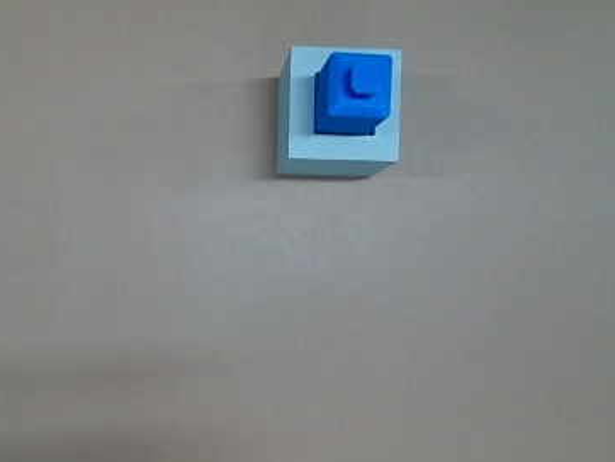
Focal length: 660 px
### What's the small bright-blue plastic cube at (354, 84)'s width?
About 2.2 inches.

